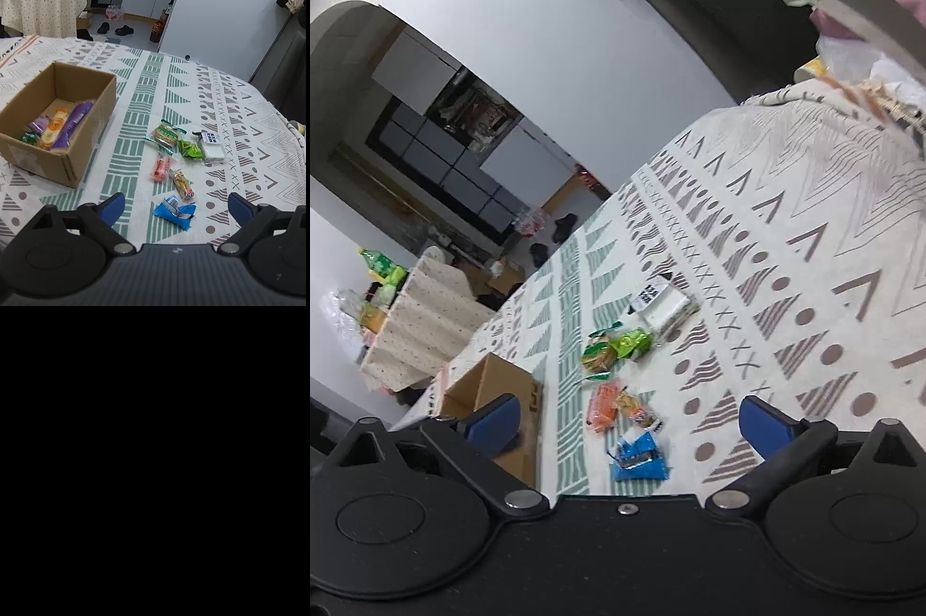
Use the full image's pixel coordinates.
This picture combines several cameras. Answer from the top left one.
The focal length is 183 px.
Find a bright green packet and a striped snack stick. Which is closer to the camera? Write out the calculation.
Bright green packet: pixel (190, 149), depth ≈ 34.2 cm
Striped snack stick: pixel (183, 185), depth ≈ 30.3 cm
Compare the depths: 30.3 < 34.2
Closer: striped snack stick
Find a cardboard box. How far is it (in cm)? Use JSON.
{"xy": [45, 164], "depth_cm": 19.0}
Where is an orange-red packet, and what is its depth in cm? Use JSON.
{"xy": [162, 169], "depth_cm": 30.3}
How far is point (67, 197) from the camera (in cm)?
24.0
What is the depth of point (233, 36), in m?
1.28
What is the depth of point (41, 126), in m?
0.26
